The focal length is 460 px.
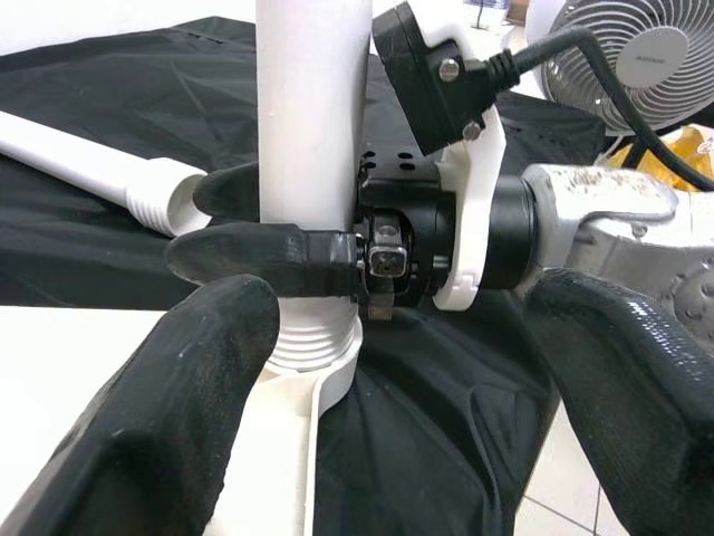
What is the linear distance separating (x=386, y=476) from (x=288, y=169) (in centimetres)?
12.1

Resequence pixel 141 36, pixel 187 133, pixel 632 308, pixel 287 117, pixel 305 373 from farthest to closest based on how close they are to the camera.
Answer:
pixel 141 36
pixel 187 133
pixel 305 373
pixel 287 117
pixel 632 308

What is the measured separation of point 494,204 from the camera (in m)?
0.16

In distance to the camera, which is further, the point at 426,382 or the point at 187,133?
the point at 187,133

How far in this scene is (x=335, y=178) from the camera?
14.9 cm

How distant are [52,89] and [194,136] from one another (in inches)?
5.87

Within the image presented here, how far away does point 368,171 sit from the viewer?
156 mm

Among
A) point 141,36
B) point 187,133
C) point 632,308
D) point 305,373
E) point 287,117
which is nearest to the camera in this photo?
point 632,308

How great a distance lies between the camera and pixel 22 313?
0.639 ft

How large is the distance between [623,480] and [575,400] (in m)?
0.02

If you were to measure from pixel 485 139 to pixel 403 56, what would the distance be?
0.111 ft

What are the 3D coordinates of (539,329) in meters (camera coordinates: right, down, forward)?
(0.038, 0.013, 0.097)

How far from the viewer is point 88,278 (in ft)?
0.73

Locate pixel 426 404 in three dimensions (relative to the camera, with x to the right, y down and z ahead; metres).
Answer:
(0.029, 0.061, 0.202)

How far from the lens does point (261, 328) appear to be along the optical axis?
9.2 cm

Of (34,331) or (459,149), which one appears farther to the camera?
(34,331)

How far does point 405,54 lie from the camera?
12.4 cm

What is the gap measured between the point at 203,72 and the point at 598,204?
1.356 feet

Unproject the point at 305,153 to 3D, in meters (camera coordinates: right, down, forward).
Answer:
(-0.018, -0.036, 0.142)

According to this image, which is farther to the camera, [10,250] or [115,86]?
[115,86]

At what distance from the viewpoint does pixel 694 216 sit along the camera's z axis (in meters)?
0.15

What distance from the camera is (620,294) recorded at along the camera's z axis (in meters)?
0.07
